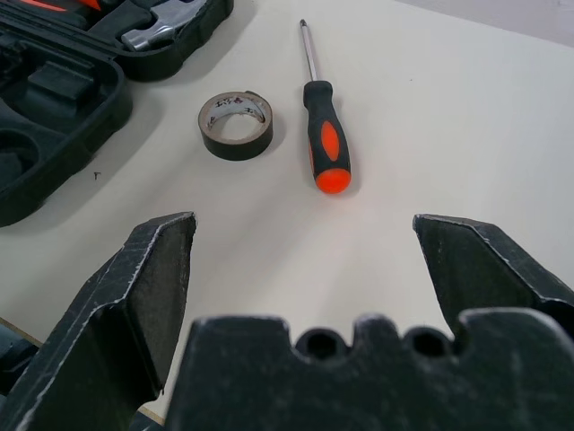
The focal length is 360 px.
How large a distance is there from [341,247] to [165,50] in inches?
7.80

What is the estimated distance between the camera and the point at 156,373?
0.214 feet

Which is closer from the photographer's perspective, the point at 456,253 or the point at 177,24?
the point at 456,253

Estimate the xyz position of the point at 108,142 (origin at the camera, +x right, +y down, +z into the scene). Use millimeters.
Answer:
(-125, -51, 253)

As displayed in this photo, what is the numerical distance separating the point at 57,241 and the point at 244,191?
117 millimetres

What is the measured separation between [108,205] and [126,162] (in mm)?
35

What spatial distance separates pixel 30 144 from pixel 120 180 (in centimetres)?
6.2

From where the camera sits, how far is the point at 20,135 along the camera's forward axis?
23.1 cm

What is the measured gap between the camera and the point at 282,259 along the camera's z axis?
0.210m

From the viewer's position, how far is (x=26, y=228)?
0.705 feet

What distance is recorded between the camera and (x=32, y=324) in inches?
7.53

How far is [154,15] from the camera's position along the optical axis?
0.298m

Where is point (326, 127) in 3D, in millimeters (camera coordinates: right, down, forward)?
(29, -60, 244)

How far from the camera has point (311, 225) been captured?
221mm

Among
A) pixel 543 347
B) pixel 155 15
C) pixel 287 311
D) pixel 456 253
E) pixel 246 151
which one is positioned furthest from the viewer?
pixel 155 15

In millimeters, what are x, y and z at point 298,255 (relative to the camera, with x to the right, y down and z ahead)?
(9, 25, 211)

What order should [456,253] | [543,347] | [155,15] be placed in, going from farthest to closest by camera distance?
[155,15]
[456,253]
[543,347]

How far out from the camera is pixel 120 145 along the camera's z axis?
0.822ft

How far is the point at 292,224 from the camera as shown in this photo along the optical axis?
22.2cm

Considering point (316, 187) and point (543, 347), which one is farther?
point (316, 187)

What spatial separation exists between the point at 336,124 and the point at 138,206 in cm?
14.4
